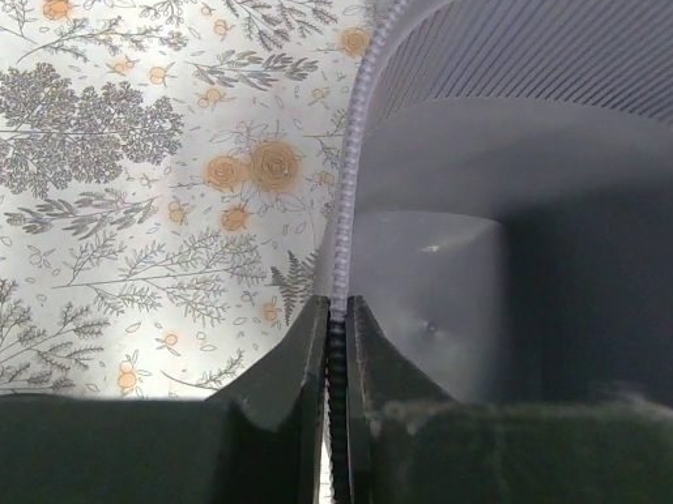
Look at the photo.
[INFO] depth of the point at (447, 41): 8 inches
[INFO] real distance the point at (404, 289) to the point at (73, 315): 10 inches
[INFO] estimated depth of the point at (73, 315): 15 inches
